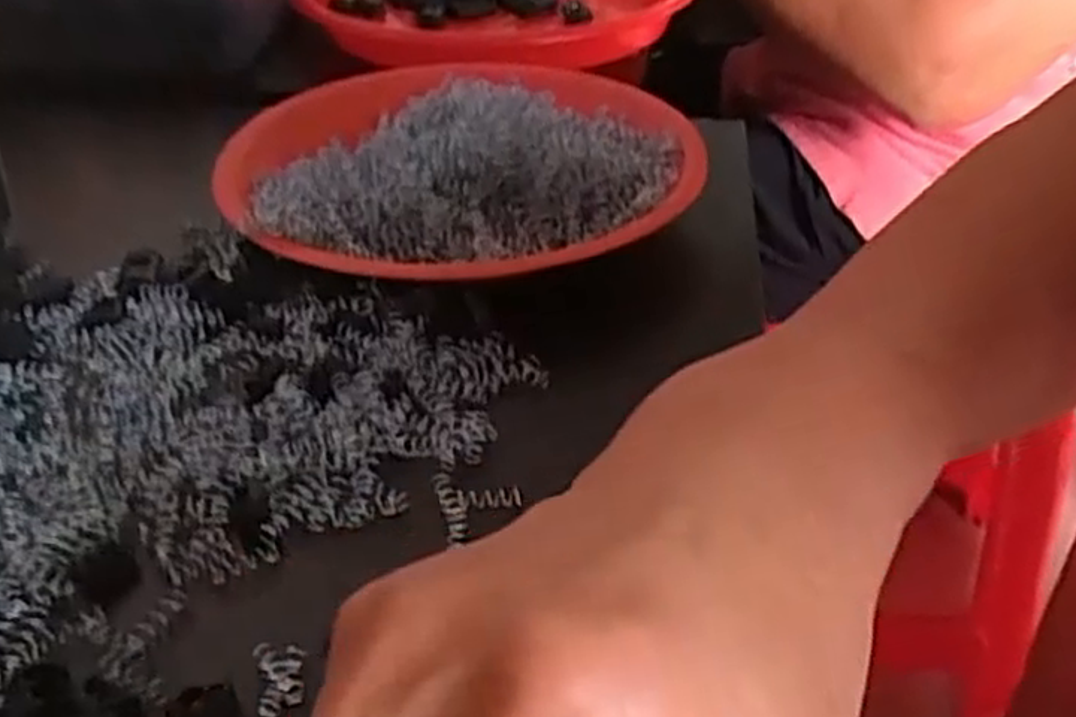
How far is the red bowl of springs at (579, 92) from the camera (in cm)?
43.8
